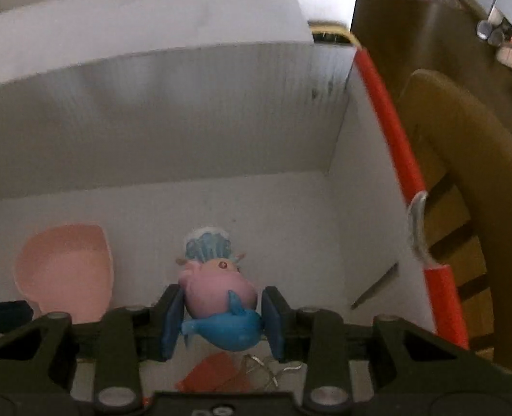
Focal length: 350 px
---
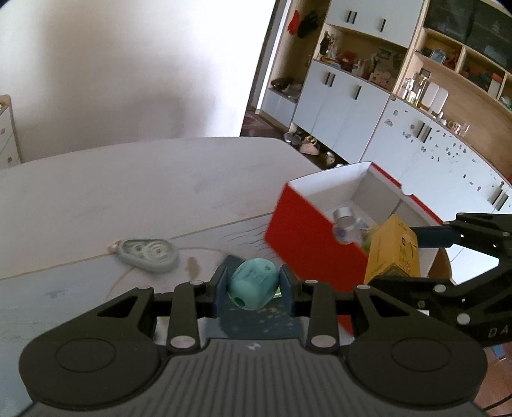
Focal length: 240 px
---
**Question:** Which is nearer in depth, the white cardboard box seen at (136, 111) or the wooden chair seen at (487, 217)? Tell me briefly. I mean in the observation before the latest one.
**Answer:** The white cardboard box is closer to the camera.

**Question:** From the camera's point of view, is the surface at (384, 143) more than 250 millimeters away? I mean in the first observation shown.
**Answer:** No.

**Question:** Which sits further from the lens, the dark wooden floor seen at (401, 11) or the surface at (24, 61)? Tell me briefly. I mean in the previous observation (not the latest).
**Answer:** Farther: the dark wooden floor seen at (401, 11)

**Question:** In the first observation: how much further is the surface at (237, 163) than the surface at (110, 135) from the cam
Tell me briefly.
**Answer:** The surface at (237, 163) is farther by 31 millimeters.

